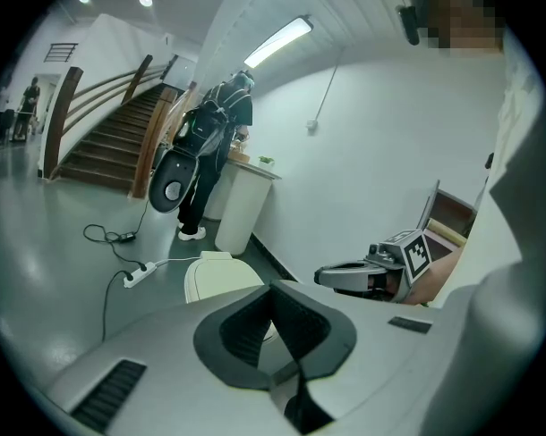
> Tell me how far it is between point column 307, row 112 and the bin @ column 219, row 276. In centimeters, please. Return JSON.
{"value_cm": 161.8}
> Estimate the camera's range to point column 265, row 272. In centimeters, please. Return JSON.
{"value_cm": 114.6}
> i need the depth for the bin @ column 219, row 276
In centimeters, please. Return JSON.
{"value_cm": 35.7}
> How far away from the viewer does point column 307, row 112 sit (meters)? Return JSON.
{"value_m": 1.180}
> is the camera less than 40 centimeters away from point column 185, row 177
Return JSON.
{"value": false}
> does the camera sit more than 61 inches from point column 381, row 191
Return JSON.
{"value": false}
